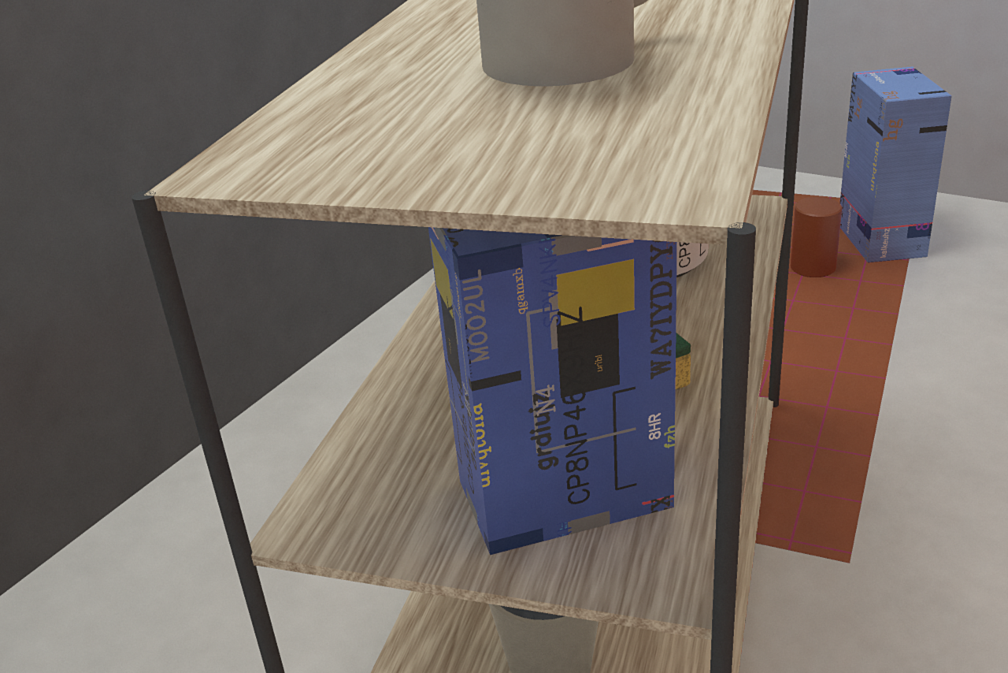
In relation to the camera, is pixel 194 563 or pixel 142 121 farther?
pixel 142 121

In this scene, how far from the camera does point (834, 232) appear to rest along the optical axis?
1069 millimetres

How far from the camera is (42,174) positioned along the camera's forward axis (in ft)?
3.338

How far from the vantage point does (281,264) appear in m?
1.336

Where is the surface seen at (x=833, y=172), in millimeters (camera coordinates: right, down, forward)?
(472, -234, 1504)

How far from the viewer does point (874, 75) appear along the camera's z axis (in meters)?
1.086

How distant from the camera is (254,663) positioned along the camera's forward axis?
706mm

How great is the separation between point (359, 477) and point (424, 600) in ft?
0.698

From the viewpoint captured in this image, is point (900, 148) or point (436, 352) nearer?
point (436, 352)

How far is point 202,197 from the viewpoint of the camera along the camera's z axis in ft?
1.329

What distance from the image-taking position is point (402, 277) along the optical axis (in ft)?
5.151

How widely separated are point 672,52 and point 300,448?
1.724 ft

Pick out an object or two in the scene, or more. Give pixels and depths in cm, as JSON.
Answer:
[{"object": "box", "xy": [892, 162], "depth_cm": 105.3}]

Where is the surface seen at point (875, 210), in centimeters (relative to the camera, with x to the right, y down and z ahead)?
(38.2, -13.0, 107.9)

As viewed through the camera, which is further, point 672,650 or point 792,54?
point 792,54

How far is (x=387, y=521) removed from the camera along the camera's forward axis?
522 millimetres

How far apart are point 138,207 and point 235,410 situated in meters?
0.946

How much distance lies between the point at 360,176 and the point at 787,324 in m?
0.695
